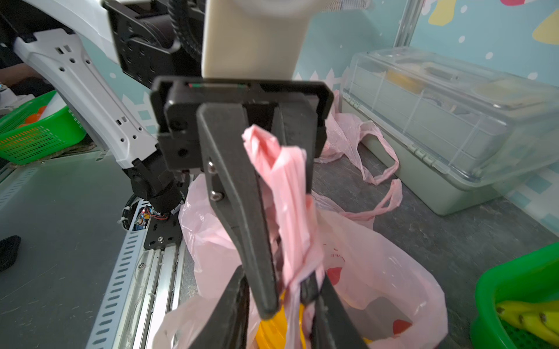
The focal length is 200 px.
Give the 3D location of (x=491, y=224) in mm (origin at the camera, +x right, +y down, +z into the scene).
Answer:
(439, 107, 397)

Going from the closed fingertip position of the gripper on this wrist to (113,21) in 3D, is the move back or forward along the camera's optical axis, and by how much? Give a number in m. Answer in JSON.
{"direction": "forward", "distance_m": 0.084}

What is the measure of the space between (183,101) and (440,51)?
0.761 meters

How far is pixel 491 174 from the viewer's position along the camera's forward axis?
0.332m

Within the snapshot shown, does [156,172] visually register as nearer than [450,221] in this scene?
Yes

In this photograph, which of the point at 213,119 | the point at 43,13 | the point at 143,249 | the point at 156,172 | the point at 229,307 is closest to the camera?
the point at 229,307

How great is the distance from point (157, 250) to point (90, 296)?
0.372ft

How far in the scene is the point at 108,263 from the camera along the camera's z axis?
14.88 inches

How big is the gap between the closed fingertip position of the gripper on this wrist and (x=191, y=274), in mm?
331

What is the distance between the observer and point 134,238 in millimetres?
412

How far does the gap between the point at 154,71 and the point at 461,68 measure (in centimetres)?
58.7

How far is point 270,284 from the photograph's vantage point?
73 mm

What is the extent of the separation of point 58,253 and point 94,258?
0.086 metres

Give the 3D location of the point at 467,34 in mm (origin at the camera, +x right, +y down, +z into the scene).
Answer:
(492, -320, 497)

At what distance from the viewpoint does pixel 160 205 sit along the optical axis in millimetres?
412

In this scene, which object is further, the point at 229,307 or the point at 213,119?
the point at 213,119

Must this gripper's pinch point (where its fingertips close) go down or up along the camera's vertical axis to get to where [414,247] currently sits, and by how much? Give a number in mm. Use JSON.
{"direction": "down", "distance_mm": 89}

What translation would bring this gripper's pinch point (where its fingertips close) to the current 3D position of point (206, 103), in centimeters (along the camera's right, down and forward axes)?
(-3.4, -8.1, 0.2)

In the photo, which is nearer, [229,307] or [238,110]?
[229,307]

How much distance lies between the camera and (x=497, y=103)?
306 millimetres

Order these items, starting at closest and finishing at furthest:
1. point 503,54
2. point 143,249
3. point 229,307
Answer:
point 229,307 → point 143,249 → point 503,54

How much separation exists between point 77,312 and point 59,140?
22.46 inches

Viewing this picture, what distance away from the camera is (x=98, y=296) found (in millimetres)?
337

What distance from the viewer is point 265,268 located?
0.075 m

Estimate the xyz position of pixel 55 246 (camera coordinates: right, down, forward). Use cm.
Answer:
(-45.8, 15.2, 40.8)

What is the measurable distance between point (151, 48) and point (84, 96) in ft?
0.663

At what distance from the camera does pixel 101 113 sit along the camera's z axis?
0.967 feet
